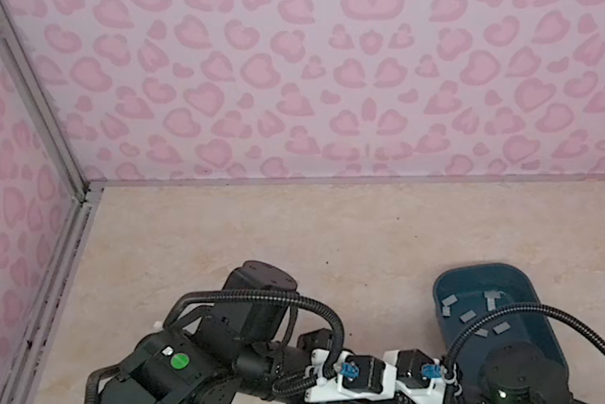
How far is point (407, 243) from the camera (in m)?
1.137
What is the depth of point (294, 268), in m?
1.099
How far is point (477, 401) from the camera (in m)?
0.632
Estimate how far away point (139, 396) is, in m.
0.493
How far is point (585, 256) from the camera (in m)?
1.113
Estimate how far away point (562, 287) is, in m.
1.070
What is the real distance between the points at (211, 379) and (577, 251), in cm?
82.8
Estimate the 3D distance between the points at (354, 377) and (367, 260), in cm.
57.0
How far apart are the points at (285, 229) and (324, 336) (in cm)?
55.9
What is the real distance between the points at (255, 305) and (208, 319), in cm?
5.1
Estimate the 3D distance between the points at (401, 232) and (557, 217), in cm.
30.8
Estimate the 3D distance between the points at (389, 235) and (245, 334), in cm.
62.5
